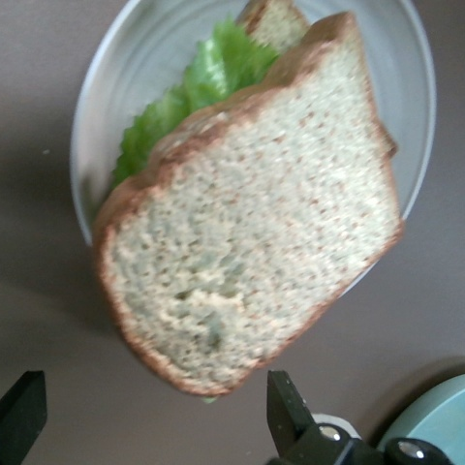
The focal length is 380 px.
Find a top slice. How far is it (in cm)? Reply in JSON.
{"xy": [257, 223], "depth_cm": 14.3}
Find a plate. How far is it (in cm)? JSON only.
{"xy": [105, 126], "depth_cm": 16.8}
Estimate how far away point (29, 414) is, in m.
0.134
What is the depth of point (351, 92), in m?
0.139
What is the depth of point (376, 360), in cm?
31.4
